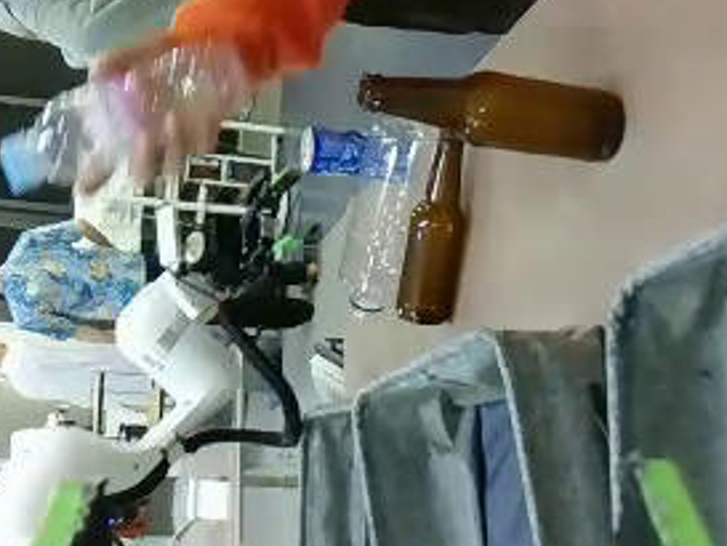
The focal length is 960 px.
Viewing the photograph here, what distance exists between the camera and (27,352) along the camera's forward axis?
15.017 ft

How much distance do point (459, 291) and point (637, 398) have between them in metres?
0.44

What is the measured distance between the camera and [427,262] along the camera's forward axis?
92.8 centimetres

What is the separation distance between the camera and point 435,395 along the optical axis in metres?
0.82

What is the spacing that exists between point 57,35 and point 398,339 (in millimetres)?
598

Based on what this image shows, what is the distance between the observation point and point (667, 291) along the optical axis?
50.8cm

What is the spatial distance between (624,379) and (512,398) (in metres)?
0.09

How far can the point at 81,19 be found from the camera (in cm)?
116.9

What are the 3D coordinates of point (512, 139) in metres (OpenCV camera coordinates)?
(0.105, -0.093, 0.663)

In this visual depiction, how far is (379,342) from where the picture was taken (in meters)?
1.17

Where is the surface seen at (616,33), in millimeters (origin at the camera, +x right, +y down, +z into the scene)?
(190, -177, 685)

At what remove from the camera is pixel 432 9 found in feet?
4.58

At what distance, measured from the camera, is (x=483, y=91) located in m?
0.65

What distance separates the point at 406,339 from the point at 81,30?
0.57 meters

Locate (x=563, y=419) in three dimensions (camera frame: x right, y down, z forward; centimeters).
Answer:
(12.5, 9.3, 59.1)

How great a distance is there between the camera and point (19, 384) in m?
4.65
